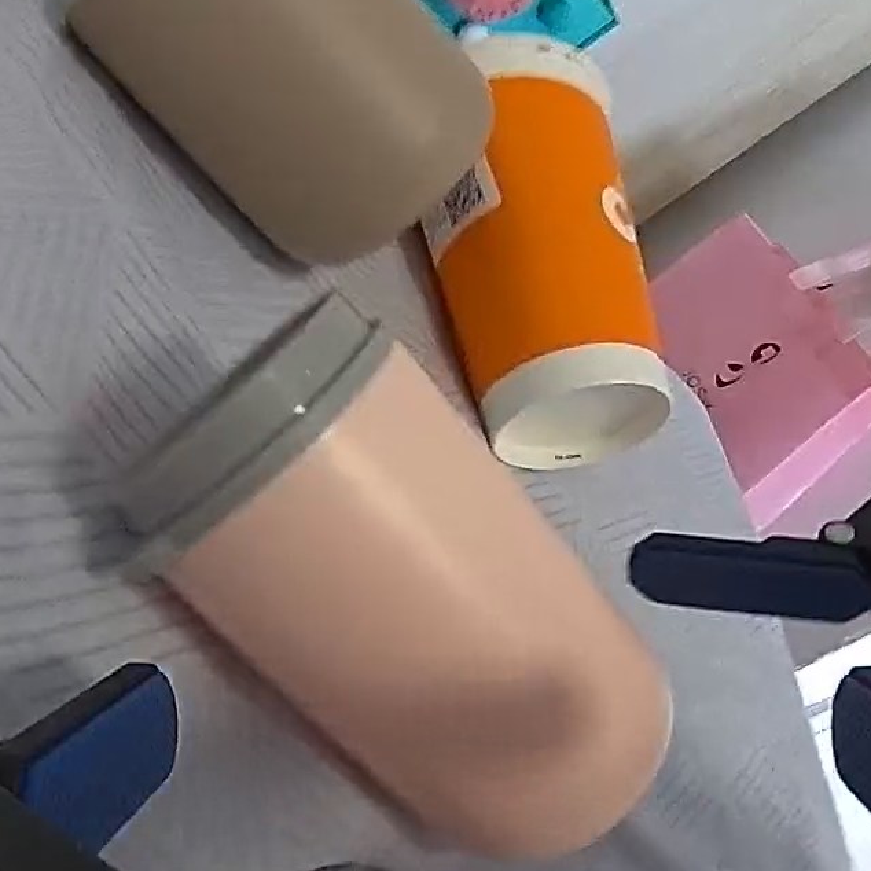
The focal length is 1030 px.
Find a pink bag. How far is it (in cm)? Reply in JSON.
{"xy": [759, 327], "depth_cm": 106.0}
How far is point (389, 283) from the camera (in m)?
0.32
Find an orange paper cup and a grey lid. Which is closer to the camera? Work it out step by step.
Orange paper cup: at (537, 258), depth: about 31.1 cm
Grey lid: at (309, 371), depth: about 16.2 cm
Comparison: 16.2 < 31.1
Answer: grey lid
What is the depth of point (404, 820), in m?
0.20
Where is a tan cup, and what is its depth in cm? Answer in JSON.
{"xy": [256, 24], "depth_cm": 22.3}
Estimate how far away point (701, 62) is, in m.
1.13
